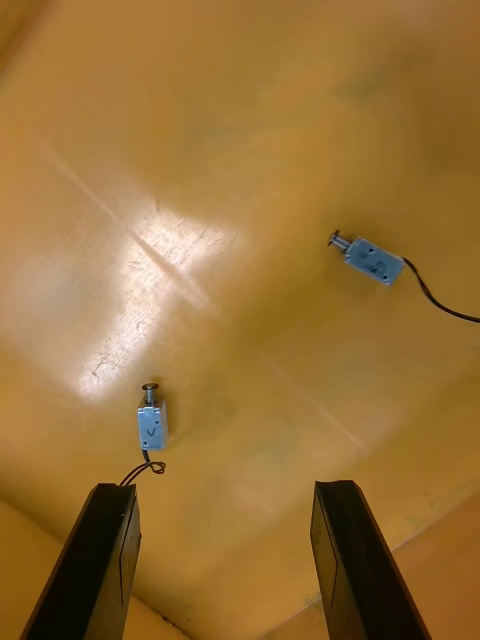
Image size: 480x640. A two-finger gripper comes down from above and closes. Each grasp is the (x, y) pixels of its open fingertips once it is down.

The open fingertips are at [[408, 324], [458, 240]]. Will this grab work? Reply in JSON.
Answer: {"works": false, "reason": "misses"}

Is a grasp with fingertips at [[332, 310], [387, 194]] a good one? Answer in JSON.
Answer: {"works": true}

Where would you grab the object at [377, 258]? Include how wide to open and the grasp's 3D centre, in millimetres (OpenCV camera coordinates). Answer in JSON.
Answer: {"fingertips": [[338, 292], [383, 215]], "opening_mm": 33, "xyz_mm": [50, -21, 152]}

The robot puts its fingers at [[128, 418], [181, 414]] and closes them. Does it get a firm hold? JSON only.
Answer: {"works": true}

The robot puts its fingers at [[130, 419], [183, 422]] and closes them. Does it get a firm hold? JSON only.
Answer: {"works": true}

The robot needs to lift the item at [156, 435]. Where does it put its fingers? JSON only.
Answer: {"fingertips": [[119, 408], [192, 410]]}

